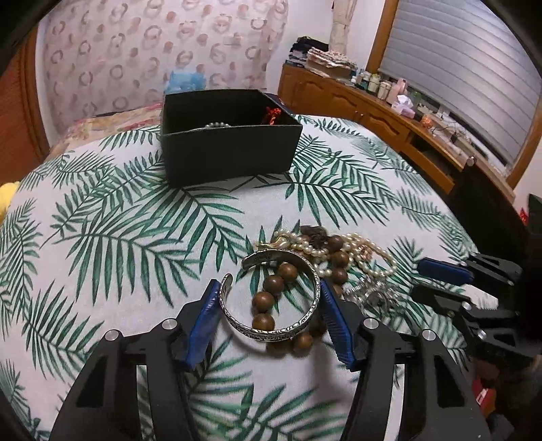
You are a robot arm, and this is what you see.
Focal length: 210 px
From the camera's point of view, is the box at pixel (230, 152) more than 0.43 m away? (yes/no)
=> no
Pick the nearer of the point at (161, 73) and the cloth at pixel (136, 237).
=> the cloth at pixel (136, 237)
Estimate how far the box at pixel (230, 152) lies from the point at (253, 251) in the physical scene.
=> about 0.089 m
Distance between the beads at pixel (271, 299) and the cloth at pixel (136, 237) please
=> about 0.115 m
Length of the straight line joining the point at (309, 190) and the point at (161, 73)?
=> about 2.013 m
